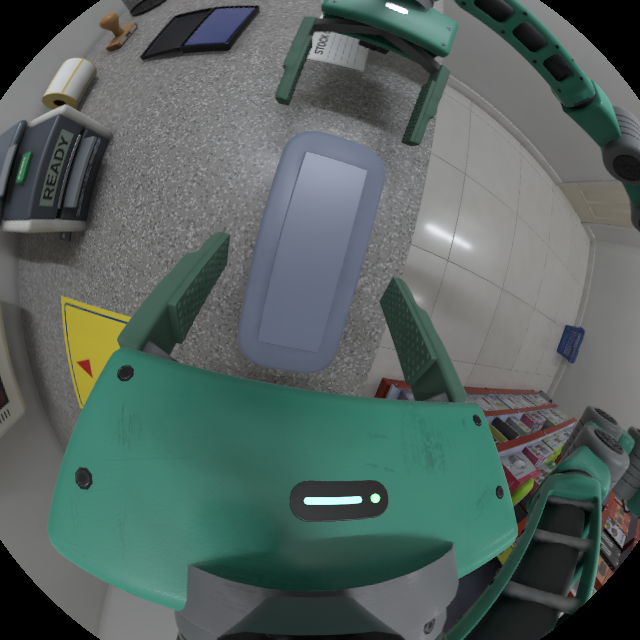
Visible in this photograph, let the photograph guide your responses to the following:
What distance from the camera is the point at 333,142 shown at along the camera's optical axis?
142 millimetres

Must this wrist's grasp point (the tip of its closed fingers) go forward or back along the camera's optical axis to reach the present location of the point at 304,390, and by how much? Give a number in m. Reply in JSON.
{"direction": "back", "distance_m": 0.092}

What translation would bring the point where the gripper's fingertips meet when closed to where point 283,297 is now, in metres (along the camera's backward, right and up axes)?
(-0.026, -0.021, -0.015)

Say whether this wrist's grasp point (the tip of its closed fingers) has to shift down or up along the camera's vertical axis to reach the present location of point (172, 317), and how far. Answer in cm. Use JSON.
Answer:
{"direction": "down", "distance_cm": 3.1}

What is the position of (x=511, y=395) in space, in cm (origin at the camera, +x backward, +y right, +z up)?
(-155.3, 174.7, -68.9)

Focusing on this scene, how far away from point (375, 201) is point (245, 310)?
0.425 ft

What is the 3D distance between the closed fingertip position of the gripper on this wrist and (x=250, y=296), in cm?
5.4

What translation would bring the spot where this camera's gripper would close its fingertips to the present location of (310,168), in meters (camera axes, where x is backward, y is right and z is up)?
(-0.001, -0.001, 0.077)

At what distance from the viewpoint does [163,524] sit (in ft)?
0.07

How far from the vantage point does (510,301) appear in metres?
1.39

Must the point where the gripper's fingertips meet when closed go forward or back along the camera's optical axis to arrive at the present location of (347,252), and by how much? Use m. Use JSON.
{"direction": "forward", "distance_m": 0.026}

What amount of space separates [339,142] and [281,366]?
0.18m

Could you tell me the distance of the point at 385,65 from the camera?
6.39 inches

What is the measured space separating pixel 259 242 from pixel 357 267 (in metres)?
0.07

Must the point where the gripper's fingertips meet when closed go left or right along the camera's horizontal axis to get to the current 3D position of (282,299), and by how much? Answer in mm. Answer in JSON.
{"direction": "left", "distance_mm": 22}

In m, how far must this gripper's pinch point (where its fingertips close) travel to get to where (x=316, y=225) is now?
0.04

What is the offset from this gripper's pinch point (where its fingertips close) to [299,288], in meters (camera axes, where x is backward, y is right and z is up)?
(-0.026, -0.009, -0.009)

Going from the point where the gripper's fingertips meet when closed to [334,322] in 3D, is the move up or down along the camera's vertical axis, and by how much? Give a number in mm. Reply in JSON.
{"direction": "down", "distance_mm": 34}

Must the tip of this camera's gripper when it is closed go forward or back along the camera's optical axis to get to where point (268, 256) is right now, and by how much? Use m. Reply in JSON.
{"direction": "forward", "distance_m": 0.019}

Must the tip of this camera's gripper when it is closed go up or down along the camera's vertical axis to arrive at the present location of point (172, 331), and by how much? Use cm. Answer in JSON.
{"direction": "down", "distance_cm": 3.6}
